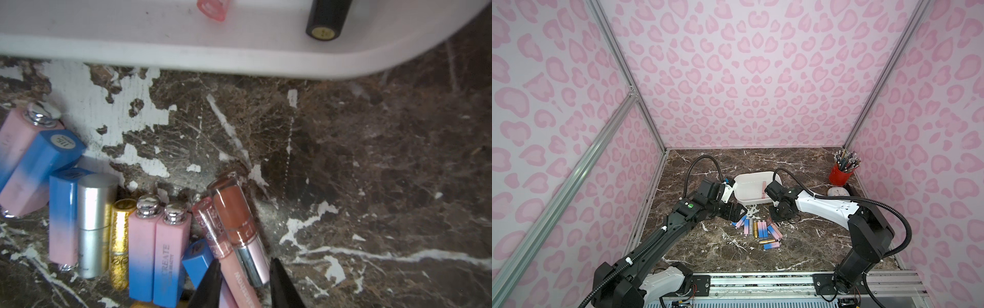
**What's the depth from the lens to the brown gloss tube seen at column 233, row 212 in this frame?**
~11.7 cm

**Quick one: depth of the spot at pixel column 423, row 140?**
~11.5 cm

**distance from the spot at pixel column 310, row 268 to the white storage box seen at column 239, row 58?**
~15.7 cm

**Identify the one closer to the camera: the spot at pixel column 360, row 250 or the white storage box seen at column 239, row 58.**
the white storage box seen at column 239, row 58

